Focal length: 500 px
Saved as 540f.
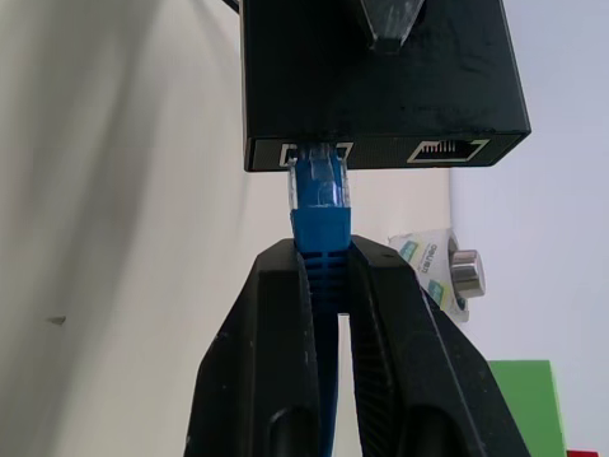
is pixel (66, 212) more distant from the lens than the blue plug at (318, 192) Yep.
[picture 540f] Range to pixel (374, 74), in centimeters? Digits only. 9.6
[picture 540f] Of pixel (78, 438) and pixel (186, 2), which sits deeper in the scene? pixel (186, 2)
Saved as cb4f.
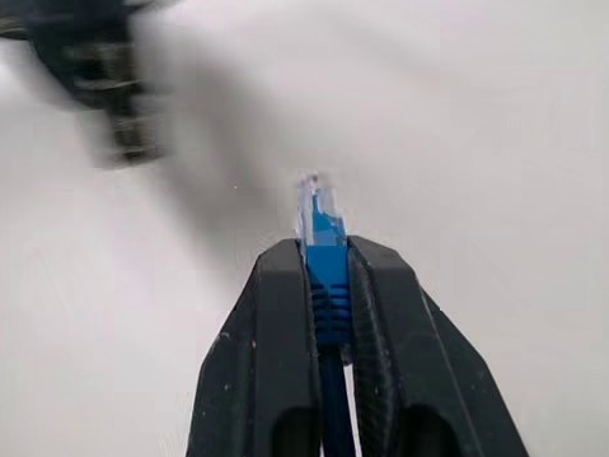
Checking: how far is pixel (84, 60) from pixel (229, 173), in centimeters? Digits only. 11.5
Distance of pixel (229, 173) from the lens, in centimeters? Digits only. 24.3
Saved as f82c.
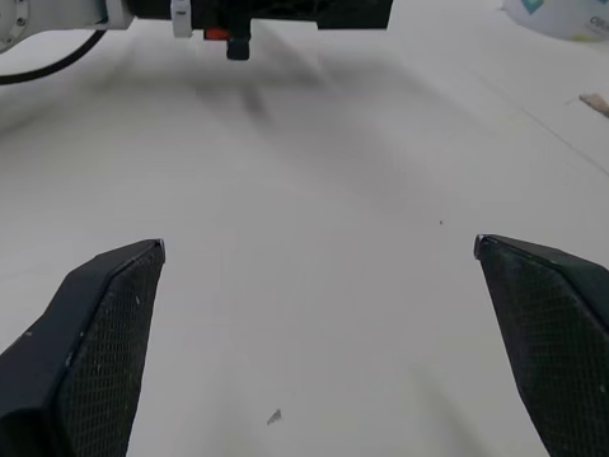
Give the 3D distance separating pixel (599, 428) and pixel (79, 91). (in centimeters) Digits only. 31.0
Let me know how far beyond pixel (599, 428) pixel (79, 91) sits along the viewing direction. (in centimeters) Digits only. 22.8
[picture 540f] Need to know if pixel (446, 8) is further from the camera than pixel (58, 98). Nope.
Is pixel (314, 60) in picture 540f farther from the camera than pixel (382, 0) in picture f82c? Nope.
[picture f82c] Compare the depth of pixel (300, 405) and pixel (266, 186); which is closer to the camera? pixel (300, 405)
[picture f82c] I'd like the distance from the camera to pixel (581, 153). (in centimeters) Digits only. 31.1
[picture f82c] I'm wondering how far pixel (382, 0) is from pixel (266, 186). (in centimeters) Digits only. 12.2
